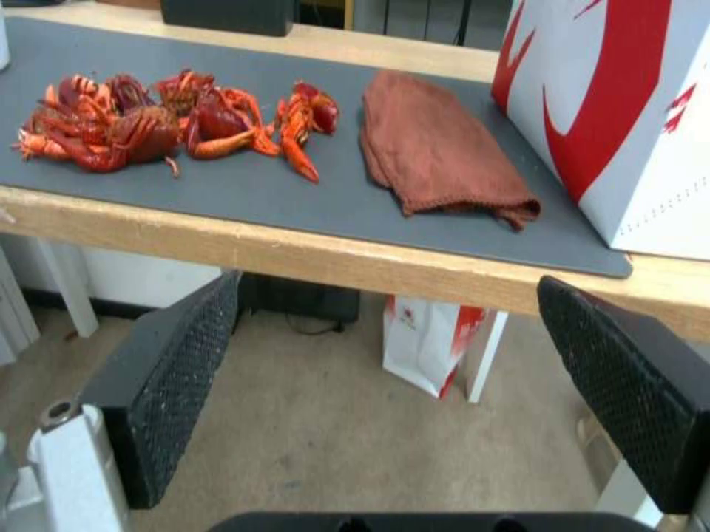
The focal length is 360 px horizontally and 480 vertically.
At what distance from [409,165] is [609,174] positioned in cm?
14.5

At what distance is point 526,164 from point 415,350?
808 mm

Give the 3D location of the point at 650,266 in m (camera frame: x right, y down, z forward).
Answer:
(0.208, -0.004, 0.252)

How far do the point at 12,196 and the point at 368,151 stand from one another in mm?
261

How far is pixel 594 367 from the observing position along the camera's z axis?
95 mm

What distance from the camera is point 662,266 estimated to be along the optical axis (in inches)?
10.00

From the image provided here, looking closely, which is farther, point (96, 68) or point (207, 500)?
point (207, 500)

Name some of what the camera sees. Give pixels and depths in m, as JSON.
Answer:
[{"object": "reddish-brown towel", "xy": [435, 148], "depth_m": 0.316}]

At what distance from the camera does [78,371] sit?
110.3 centimetres

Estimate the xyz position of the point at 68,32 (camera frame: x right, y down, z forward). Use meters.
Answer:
(-0.446, -0.281, 0.557)

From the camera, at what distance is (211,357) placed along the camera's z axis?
0.323 ft

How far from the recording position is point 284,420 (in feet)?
3.56

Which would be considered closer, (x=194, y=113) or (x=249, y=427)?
(x=194, y=113)

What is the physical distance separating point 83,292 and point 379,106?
3.932 feet

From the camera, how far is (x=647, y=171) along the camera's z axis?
23.4 centimetres

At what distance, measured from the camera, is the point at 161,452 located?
75 millimetres

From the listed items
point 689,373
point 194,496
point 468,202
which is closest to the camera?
point 689,373

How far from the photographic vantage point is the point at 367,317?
1.33 m
